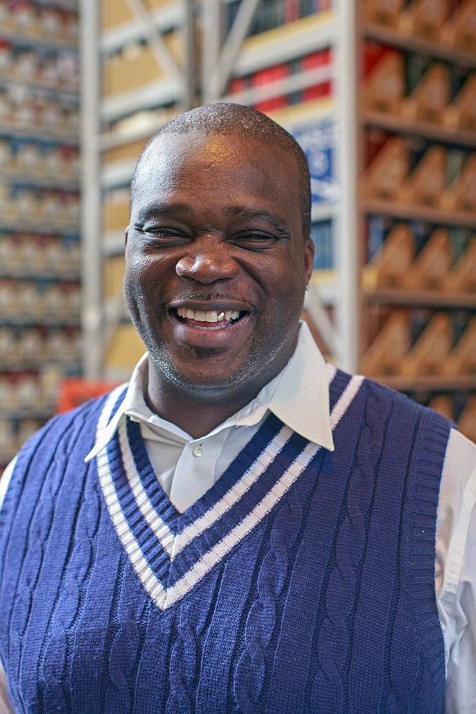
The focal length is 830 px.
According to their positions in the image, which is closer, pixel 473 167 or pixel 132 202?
pixel 132 202

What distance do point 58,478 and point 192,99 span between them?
2.84 m

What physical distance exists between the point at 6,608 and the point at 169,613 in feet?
0.96

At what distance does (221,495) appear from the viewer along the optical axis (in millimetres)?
1130

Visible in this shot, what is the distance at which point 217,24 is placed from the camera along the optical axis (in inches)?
140

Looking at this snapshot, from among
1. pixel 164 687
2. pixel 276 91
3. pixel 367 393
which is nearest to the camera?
pixel 164 687

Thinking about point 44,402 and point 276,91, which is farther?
point 44,402

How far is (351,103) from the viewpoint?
118 inches

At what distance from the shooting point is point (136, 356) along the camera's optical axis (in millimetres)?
4055

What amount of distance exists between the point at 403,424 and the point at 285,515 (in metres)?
0.22

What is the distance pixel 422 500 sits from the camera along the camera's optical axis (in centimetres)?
108

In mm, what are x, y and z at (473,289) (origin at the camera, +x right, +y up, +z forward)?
(1026, 292, 3615)

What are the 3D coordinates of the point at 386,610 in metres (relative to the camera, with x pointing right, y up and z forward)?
(0.18, -0.31, 1.03)

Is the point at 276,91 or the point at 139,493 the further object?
the point at 276,91

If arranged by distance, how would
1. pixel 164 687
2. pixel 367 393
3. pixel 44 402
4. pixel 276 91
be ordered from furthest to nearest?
pixel 44 402 → pixel 276 91 → pixel 367 393 → pixel 164 687

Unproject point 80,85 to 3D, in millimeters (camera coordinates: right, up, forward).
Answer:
(-1091, 1874, 5742)

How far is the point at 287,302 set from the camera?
1107mm

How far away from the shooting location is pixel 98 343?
14.3ft

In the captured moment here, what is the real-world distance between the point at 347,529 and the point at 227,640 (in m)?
0.21

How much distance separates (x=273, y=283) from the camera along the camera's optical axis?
1086 mm

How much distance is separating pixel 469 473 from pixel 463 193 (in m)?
2.69

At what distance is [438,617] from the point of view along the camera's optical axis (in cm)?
103

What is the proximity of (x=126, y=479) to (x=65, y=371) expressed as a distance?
4591 mm
